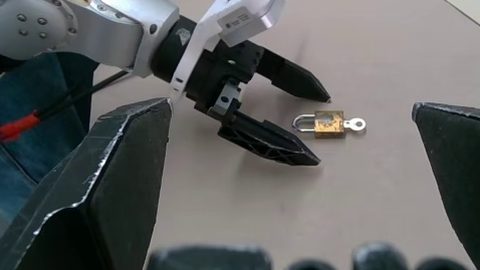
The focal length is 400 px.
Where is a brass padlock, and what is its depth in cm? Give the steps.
Pixel: (326, 123)
Edge pixels: (292, 124), (366, 124)
Apparent size = 366 - 292 = 74 px
Real size ≈ 5.8 cm
Distance from the camera = focal length · real size / apparent size = 400 · 5.8 / 74 = 31.4 cm
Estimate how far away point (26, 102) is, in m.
0.552
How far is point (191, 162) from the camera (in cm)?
30.7
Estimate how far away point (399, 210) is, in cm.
25.4
